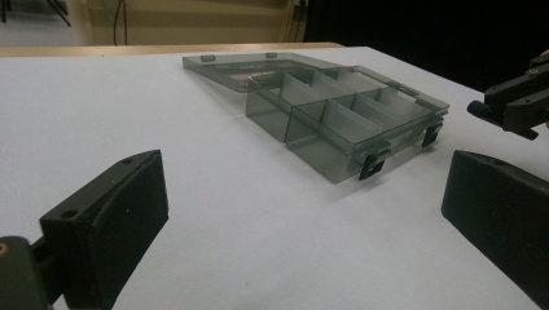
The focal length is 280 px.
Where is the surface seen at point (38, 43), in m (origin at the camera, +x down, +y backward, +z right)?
(-0.828, -2.058, -1.742)

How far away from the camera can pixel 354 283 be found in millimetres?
157

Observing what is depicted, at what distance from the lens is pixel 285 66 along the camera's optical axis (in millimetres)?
453

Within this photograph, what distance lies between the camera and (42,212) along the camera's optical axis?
0.16 m

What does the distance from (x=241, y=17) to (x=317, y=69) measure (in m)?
1.55

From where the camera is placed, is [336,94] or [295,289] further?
[336,94]

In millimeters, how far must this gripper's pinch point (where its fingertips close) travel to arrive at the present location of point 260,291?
77

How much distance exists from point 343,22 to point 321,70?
1265 millimetres

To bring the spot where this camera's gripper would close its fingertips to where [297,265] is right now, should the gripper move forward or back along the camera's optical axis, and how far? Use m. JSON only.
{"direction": "forward", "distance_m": 0.048}

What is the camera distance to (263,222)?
18.1 cm

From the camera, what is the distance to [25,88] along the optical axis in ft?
0.84

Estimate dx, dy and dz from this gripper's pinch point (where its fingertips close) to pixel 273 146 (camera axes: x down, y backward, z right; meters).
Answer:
(-0.010, -0.144, -0.010)

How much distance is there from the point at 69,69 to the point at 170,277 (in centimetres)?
28.3

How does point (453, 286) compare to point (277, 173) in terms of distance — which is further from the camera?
point (277, 173)

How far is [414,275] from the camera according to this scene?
16.9 centimetres

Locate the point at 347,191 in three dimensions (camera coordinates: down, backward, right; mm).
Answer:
(29, -223, 58)

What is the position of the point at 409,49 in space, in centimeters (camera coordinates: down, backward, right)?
(-43.1, -113.9, 55.2)

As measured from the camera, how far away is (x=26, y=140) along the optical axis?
20.0 centimetres

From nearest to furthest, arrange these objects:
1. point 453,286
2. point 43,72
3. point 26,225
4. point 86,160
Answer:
point 26,225
point 453,286
point 86,160
point 43,72

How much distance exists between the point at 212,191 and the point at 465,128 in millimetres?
364

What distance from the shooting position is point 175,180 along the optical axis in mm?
197

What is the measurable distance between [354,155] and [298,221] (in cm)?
6.6

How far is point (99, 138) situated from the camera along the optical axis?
0.22 meters

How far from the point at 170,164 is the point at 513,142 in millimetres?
431

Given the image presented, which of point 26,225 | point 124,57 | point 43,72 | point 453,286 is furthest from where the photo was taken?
point 124,57

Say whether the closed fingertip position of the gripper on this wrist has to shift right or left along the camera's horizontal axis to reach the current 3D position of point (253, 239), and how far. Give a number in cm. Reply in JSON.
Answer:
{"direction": "left", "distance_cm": 2.3}
